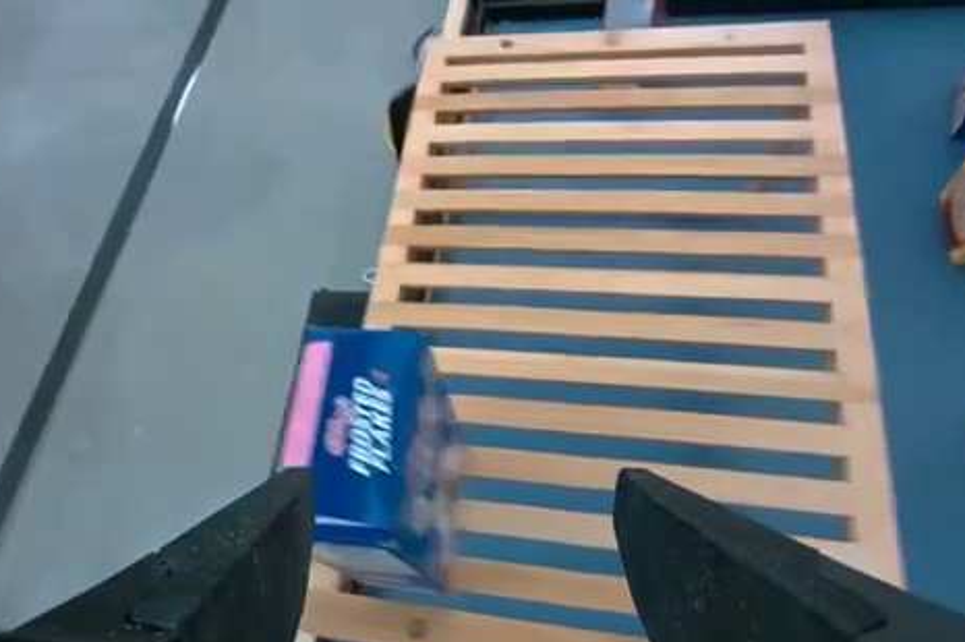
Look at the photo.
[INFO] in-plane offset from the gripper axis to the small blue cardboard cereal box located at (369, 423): left: 2.2 centimeters, down: 3.0 centimeters
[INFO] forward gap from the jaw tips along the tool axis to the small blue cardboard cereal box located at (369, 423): 9.7 centimeters
